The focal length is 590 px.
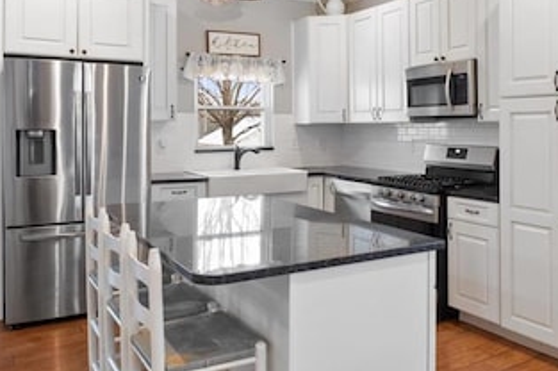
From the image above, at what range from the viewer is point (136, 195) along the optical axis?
4.38 meters

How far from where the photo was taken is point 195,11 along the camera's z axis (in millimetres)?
5221

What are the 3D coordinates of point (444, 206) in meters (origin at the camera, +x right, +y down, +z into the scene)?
(1.10, 0.13, 3.80)

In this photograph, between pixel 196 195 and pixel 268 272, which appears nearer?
pixel 268 272

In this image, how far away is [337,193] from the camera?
5004 mm

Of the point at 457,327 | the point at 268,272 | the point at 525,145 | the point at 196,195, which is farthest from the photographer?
the point at 196,195

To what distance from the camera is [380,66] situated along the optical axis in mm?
4848

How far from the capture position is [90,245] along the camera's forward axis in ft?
9.73

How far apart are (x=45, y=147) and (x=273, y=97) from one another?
2.20 metres

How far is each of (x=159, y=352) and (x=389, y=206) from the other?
103 inches

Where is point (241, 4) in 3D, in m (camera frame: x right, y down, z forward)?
(-0.34, -1.69, 5.43)

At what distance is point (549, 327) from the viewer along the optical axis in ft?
10.3

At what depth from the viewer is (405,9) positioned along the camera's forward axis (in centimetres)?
449

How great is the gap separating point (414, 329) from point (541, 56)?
177cm

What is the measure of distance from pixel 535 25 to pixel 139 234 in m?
2.30

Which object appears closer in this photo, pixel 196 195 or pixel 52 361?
pixel 52 361

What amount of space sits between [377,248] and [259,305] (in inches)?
18.8

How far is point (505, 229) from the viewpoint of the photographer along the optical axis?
132 inches

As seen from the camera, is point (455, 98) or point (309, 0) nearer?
point (455, 98)

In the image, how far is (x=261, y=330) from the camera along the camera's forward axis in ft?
7.08

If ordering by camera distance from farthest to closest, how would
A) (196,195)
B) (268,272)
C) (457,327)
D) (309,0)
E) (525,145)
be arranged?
(309,0) > (196,195) > (457,327) > (525,145) > (268,272)

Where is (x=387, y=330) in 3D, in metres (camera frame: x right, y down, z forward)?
(0.39, 0.50, 2.09)

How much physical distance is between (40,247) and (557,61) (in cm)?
346
